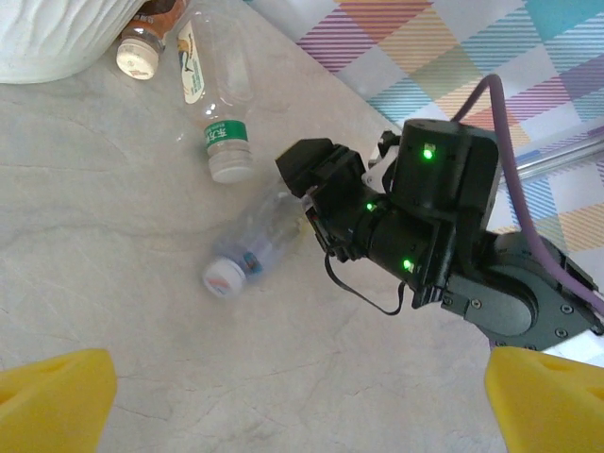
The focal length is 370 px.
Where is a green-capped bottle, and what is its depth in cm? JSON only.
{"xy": [218, 124], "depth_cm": 33.7}
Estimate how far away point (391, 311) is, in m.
0.53
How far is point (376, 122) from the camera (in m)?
0.65
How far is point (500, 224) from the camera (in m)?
0.87
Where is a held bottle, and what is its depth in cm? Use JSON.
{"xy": [247, 249], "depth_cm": 33.1}
